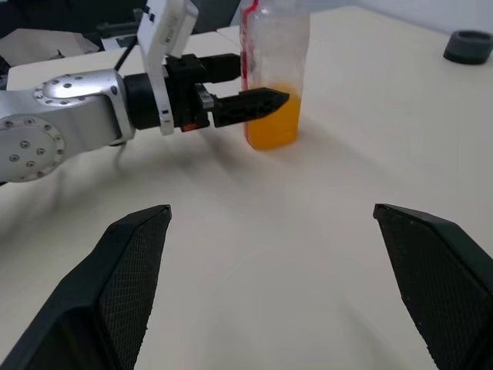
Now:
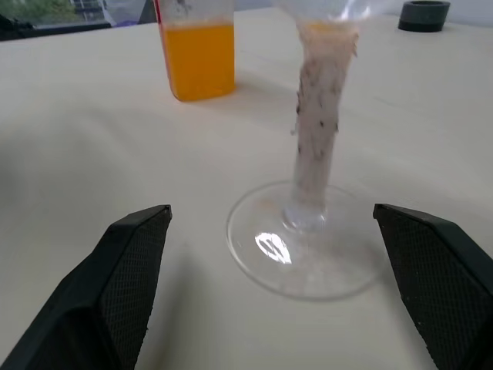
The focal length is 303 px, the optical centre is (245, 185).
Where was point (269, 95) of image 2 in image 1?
[324, 147]
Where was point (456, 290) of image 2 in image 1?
on the gripper
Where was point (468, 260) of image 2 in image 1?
on the gripper
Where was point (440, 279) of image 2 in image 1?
on the gripper
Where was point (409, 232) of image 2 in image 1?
on the gripper
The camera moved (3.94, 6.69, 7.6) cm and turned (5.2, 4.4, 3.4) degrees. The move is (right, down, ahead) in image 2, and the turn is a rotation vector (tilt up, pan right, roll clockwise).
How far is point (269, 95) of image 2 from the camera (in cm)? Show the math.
Same point in image 1: (324, 147)
Lens distortion: small
With the camera's turn undone = (324, 147) rotated by (-5.2, -4.4, -3.4) degrees = (298, 171)
Disparity in y = 171 - 95 = 76 px
Pixels from centre = 171 - 185 = -14 px
Depth = (focal length * move down - pixels from centre * move ahead) / disparity = (303 * 6.69 - (-14) * 7.6) / 76 = (2027.07 - (-106.4)) / 76 = 2133.47 / 76 = 28.1 cm
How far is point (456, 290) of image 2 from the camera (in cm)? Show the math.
Same point in image 1: it moves with the camera, so can't triangulate
Depth ≈ 6.4 cm
